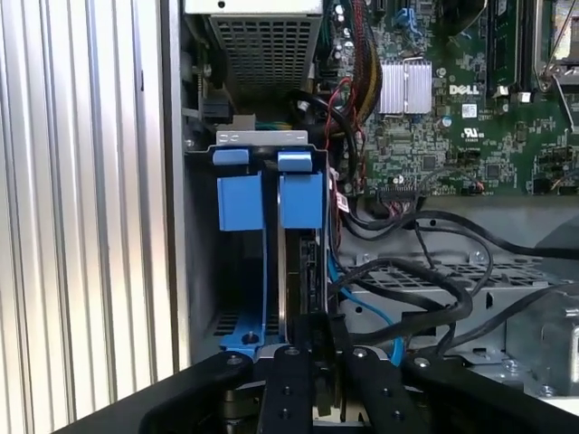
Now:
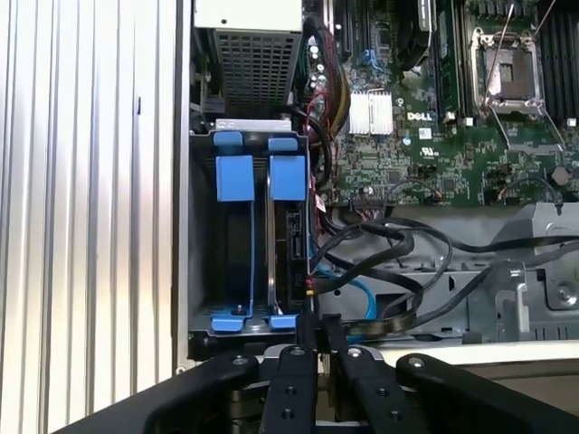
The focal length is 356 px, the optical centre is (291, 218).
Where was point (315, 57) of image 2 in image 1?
[341, 19]
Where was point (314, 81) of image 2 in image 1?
[339, 51]
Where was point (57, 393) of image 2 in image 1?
[81, 379]
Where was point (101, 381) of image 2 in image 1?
[122, 369]
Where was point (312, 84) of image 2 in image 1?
[337, 54]
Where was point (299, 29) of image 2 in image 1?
[318, 9]
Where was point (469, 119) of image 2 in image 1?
[526, 94]
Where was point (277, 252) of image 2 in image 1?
[288, 286]
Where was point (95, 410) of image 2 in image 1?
[118, 395]
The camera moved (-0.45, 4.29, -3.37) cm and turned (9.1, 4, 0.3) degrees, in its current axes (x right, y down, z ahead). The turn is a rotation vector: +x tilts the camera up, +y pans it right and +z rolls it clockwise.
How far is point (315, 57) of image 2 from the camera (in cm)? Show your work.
In image 1: (341, 19)
Lens distortion: small
Without the rotation = (341, 19) rotated by (-9.1, -4, -0.3) degrees = (312, 89)
Disparity in y = 89 - 57 = 32 px
Pixels from centre = 89 - 218 = -129 px
Depth = (focal length * move down - pixels from centre * move ahead) / disparity = (356 * 4.29 - (-129) * (-3.37)) / 32 = (1527.24 - 434.73) / 32 = 1092.51 / 32 = 34.1 cm
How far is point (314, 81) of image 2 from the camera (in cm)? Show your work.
In image 1: (339, 51)
Lens distortion: small
Without the rotation = (339, 51) rotated by (-9.1, -4, -0.3) degrees = (311, 116)
Disparity in y = 116 - 81 = 35 px
Pixels from centre = 116 - 218 = -102 px
Depth = (focal length * move down - pixels from centre * move ahead) / disparity = (356 * 4.29 - (-102) * (-3.37)) / 35 = (1527.24 - 343.74) / 35 = 1183.5 / 35 = 33.8 cm
